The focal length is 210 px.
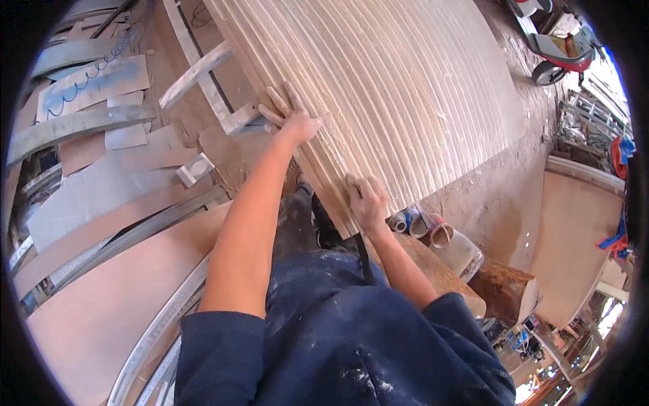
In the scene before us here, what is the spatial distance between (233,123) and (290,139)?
0.245 meters

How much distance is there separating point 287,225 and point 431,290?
0.441 m

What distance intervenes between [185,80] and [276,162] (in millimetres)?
421

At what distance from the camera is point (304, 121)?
36.5 cm

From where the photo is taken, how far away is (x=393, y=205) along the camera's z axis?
0.509 m

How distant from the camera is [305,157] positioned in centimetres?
45.8

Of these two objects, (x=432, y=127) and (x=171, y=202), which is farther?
(x=171, y=202)

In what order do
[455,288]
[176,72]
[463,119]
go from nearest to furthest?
[463,119], [455,288], [176,72]

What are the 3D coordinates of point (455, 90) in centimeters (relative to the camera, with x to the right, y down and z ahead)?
(33.7, -29.0, 39.7)

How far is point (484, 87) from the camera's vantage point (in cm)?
38.4

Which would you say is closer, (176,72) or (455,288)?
(455,288)

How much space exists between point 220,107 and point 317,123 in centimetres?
28.3

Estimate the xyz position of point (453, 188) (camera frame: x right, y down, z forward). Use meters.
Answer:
(0.926, -0.110, 1.288)

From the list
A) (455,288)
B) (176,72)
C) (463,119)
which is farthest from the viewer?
(176,72)

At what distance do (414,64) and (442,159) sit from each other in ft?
0.827

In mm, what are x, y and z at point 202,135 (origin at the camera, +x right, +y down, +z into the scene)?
(-775, -430, 1099)

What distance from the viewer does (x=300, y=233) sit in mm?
625

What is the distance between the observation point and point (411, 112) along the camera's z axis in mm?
424

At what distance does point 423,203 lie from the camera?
4.348 ft

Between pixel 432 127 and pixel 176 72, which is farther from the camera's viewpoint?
pixel 176 72

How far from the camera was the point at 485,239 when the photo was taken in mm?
1433

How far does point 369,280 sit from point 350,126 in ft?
1.190

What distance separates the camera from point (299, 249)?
55.0 cm
